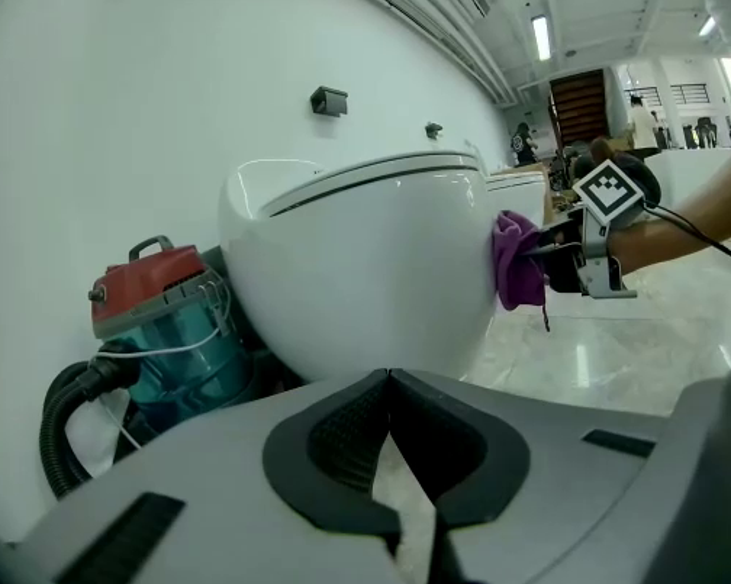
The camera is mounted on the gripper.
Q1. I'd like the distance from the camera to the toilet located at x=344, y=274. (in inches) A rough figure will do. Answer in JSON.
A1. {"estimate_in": 11}

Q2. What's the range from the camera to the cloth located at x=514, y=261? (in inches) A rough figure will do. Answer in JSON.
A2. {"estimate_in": 11}

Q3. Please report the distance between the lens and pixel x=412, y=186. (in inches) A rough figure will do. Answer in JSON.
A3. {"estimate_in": 9}

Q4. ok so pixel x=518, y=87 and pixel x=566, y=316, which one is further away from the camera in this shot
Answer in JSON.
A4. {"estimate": "pixel x=518, y=87"}

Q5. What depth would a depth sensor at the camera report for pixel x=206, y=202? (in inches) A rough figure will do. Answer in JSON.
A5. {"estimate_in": 27}

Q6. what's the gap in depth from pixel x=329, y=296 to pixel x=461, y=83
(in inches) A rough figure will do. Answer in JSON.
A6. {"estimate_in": 76}

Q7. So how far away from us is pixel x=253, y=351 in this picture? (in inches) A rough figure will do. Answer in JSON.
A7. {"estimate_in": 23}

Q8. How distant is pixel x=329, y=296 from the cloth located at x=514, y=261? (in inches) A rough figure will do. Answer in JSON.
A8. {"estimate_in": 10}

